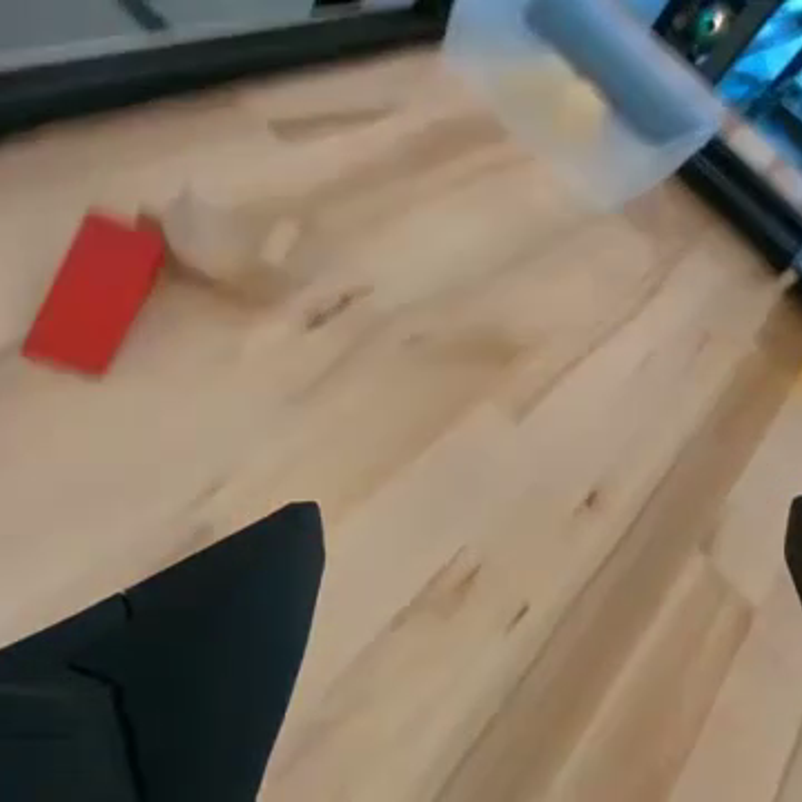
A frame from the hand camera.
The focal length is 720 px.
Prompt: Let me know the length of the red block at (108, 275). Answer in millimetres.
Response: 60 mm

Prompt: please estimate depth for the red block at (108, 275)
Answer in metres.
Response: 0.284 m

